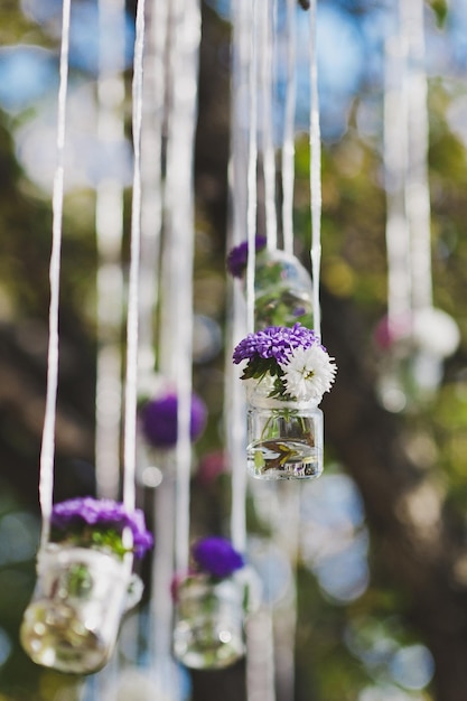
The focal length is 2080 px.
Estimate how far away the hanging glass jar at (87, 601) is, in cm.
161.2
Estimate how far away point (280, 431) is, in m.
1.470
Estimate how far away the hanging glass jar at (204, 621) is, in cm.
187.8
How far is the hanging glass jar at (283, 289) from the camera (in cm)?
163.9
